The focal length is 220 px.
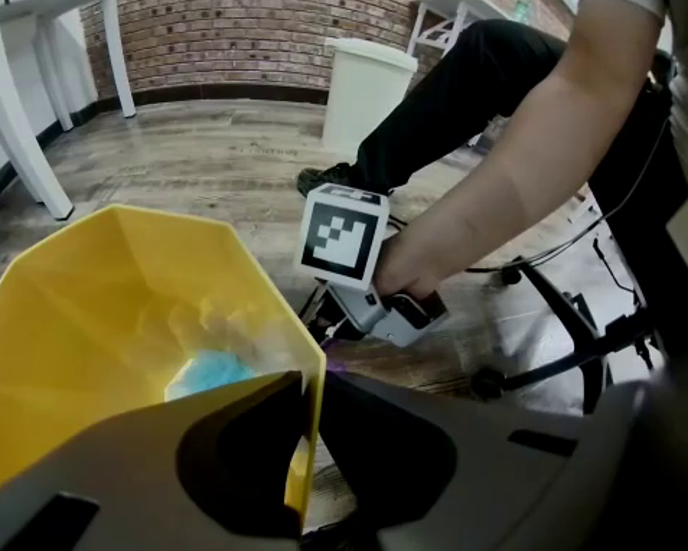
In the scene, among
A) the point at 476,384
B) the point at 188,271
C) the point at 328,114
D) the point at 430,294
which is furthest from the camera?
the point at 328,114

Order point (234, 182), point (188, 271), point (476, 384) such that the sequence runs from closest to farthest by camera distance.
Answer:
point (188, 271) → point (476, 384) → point (234, 182)

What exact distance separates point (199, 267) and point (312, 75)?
1436mm

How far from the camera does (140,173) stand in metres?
0.47

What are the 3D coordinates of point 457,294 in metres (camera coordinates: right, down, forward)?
(0.294, 0.051, 0.542)

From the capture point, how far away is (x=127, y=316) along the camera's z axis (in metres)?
0.12

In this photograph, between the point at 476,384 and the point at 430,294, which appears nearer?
the point at 430,294

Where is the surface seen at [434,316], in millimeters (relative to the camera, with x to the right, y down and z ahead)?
(91, 41, 212)

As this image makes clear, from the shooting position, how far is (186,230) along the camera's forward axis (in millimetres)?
118

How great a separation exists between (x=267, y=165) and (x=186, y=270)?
639 mm

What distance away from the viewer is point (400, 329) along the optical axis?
21.0 centimetres

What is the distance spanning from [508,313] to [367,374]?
0.48 m

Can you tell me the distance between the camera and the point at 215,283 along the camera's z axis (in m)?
0.14

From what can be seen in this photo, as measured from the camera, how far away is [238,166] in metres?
0.60

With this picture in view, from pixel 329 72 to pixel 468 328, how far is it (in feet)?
4.72

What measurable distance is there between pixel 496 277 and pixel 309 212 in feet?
2.30

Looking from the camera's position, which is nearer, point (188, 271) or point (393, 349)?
point (188, 271)

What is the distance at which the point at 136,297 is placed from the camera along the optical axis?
4.96 inches

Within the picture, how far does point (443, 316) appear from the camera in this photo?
21.1 cm

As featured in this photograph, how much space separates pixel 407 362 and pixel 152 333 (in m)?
0.41

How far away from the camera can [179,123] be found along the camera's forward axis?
2.277 feet

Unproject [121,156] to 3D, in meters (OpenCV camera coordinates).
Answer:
(-0.822, -0.457, 0.495)

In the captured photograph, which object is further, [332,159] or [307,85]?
[307,85]
